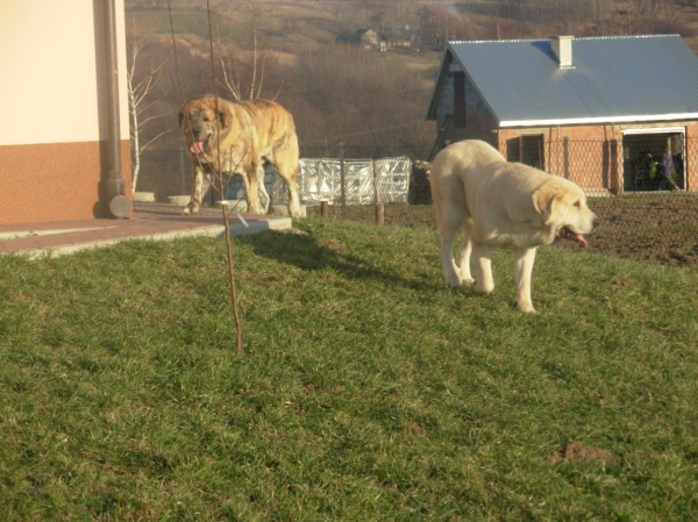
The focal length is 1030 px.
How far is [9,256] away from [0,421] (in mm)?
3009

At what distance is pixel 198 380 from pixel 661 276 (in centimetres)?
535

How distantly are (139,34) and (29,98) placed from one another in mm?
21012

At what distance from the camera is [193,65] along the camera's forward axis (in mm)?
52375

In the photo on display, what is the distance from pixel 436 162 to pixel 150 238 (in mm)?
2628

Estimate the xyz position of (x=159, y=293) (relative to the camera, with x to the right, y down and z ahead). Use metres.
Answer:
(-1.40, 0.24, 7.65)

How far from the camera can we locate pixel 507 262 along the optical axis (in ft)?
32.9

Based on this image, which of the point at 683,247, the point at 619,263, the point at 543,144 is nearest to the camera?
the point at 619,263

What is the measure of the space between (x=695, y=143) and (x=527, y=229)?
95.9 ft

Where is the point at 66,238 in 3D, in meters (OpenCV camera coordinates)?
(-2.53, -0.20, 9.29)

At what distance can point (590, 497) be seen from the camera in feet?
17.3

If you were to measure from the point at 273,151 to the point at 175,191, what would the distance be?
20401 millimetres

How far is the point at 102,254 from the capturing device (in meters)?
8.62

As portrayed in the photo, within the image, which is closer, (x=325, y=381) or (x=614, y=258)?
(x=325, y=381)

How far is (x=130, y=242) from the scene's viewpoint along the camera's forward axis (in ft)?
29.5

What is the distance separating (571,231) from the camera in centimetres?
779

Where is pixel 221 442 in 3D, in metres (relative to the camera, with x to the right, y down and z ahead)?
(-0.67, 0.95, 5.44)

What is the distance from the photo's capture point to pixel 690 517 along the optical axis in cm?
516

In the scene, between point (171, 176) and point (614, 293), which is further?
point (171, 176)

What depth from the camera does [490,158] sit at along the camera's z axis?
8500 mm

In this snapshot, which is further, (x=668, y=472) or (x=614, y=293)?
(x=614, y=293)

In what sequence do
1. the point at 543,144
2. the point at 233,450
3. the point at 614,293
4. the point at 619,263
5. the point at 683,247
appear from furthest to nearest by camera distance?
the point at 543,144 > the point at 683,247 > the point at 619,263 > the point at 614,293 > the point at 233,450

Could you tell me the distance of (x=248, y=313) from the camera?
7422 millimetres
